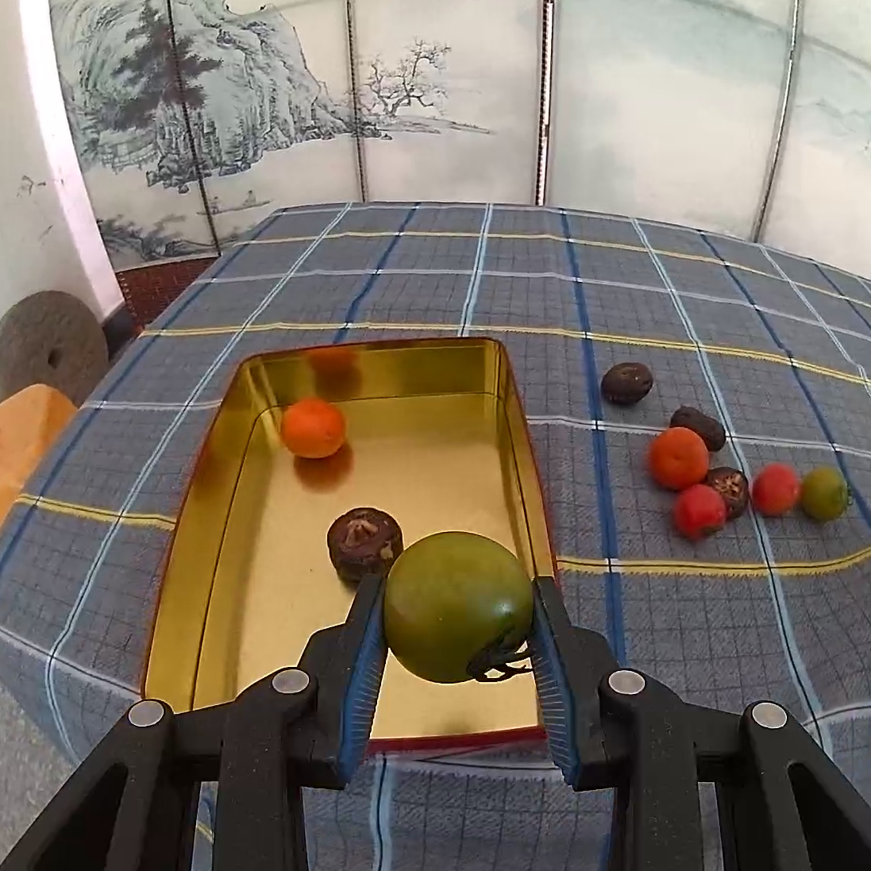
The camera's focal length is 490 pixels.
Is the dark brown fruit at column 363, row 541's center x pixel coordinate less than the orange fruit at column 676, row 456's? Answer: yes
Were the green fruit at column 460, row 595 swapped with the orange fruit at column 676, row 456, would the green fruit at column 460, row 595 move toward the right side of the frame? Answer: yes
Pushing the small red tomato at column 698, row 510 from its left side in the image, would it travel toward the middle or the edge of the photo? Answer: the edge
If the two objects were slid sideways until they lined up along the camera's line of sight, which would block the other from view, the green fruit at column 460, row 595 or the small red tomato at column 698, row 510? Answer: the green fruit
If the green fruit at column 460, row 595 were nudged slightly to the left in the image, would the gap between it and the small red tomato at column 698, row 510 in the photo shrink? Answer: no
